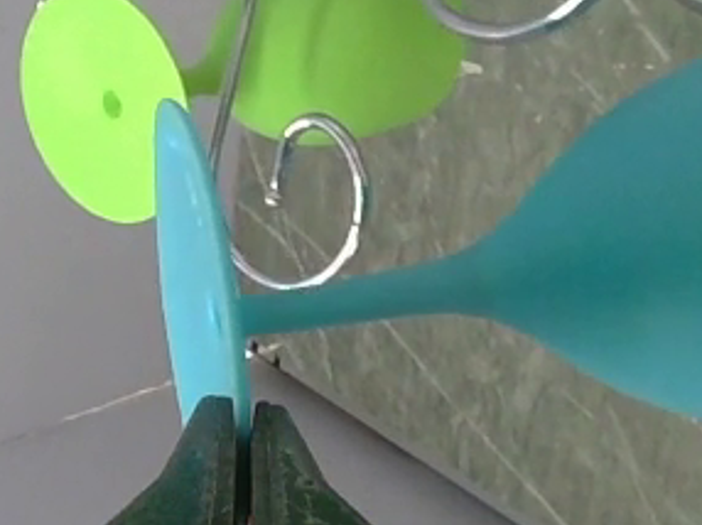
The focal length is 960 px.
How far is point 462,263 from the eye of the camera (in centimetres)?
17.2

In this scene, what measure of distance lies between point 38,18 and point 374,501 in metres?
0.49

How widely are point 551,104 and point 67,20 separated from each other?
1.144 feet

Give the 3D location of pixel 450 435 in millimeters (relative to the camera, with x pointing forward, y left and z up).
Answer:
(688, -69, -123)

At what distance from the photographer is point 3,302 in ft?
2.21

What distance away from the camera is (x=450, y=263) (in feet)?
0.57

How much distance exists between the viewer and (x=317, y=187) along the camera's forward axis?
73.0 cm

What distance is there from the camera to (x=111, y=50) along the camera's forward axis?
0.29 m

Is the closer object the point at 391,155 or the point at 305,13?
the point at 305,13

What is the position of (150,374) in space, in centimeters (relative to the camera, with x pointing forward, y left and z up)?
(80.8, 17.1, -9.5)

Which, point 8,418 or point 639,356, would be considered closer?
point 639,356

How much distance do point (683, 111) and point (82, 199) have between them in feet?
0.69

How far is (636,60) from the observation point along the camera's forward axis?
535mm

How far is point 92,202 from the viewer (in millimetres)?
318

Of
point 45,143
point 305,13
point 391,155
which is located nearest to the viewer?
point 45,143

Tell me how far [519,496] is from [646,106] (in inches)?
20.43

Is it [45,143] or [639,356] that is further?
[45,143]

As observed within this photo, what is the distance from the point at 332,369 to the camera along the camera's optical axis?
76.1 cm

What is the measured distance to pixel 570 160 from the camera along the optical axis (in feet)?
0.58

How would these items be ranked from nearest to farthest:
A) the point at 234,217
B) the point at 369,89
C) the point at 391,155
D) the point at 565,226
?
the point at 565,226 → the point at 369,89 → the point at 391,155 → the point at 234,217

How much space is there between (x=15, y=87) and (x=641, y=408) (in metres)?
0.45

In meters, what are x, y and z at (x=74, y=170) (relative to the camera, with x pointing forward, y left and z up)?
(0.318, 0.093, 0.031)

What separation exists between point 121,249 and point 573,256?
614mm
